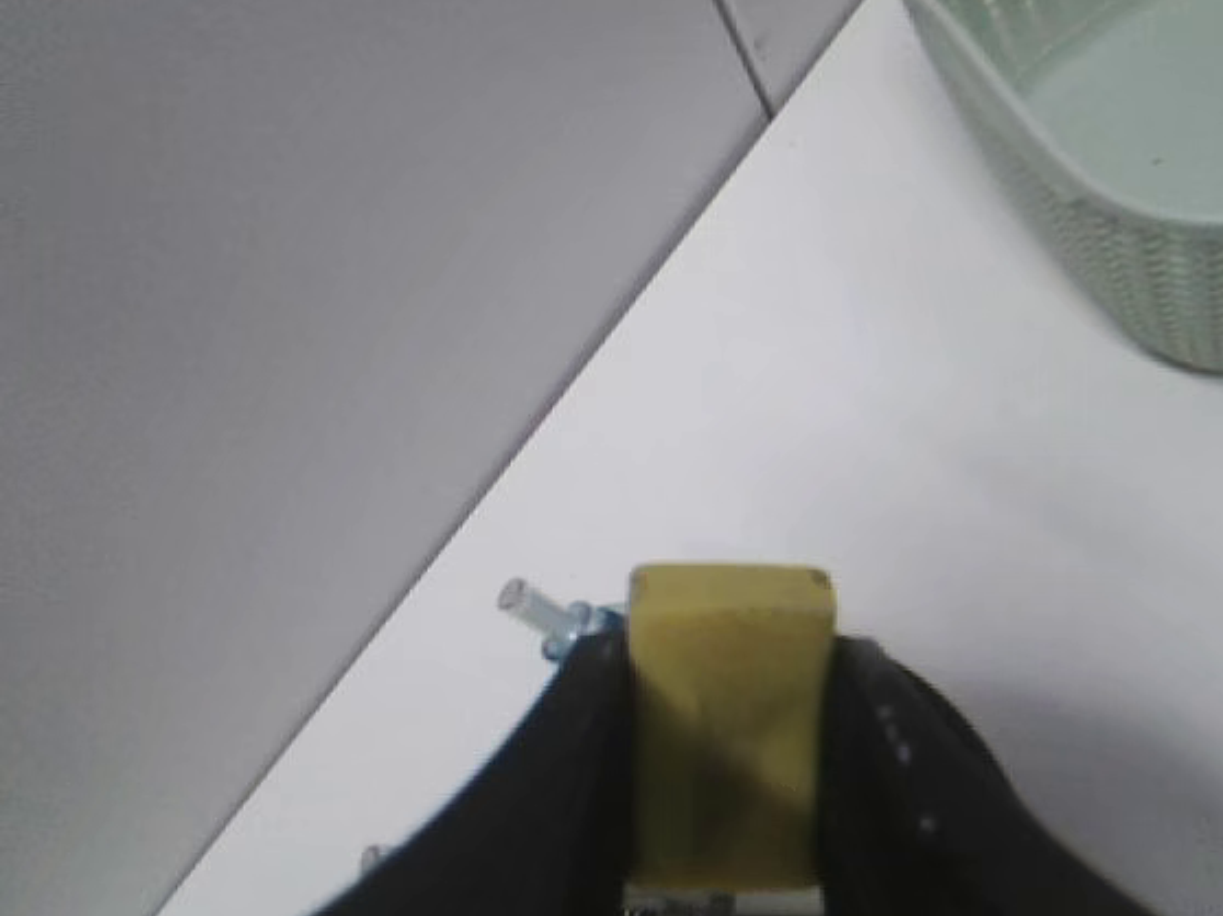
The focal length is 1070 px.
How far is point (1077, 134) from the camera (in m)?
0.314
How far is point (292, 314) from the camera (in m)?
0.263
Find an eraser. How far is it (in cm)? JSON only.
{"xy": [724, 741], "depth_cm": 10.9}
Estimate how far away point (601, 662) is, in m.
0.108
